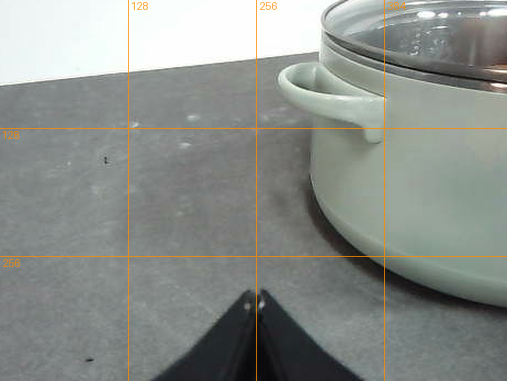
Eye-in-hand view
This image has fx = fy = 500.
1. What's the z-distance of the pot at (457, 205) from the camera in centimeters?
24.5 cm
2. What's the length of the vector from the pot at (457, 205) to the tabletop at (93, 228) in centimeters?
26.1 cm
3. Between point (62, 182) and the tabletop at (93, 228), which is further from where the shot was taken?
Point (62, 182)
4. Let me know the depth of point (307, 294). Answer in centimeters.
30.5 cm
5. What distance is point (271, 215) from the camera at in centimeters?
38.3 cm
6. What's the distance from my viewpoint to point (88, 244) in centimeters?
36.2 cm
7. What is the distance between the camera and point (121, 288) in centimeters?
31.8 cm
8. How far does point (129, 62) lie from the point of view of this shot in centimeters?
72.8 cm
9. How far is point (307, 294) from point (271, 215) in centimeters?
9.2 cm
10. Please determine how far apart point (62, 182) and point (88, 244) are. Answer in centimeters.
10.7 cm
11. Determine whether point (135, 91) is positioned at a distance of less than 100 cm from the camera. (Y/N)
Y
